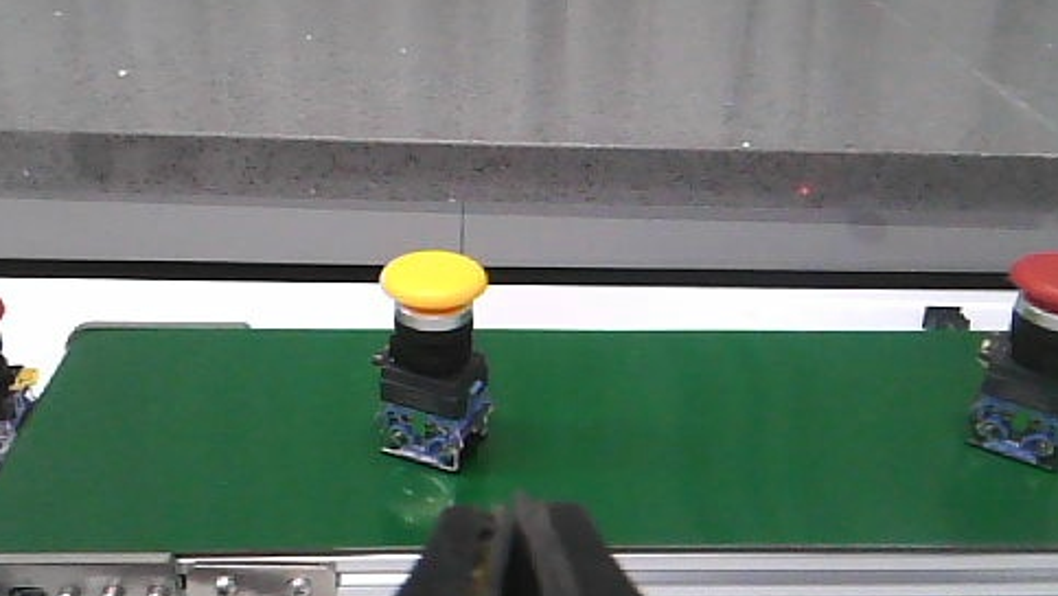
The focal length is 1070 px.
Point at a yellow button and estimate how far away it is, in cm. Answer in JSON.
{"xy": [432, 279], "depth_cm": 37.3}
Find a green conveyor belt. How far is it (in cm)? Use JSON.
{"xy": [180, 441], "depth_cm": 41.0}
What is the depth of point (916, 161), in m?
0.642
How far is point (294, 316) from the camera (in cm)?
63.5
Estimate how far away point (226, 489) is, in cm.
38.6
